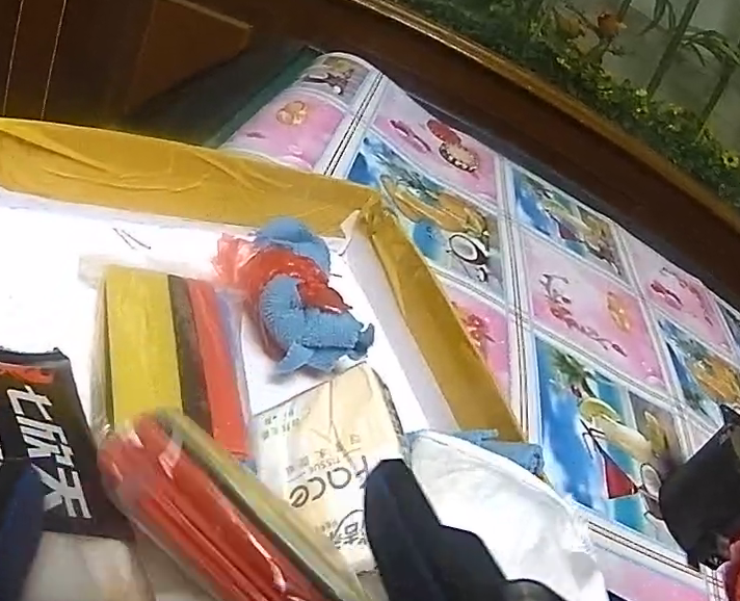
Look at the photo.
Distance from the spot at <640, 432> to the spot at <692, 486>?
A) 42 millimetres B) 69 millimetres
B
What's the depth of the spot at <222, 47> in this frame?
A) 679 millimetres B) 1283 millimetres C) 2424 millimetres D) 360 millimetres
B
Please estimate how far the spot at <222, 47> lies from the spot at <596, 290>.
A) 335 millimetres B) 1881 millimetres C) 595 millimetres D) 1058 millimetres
D
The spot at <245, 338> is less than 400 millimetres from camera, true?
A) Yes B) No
A
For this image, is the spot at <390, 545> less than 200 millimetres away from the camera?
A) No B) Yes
B
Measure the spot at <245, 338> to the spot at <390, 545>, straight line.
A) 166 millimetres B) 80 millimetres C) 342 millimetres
A
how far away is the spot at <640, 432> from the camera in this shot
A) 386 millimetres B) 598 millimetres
A
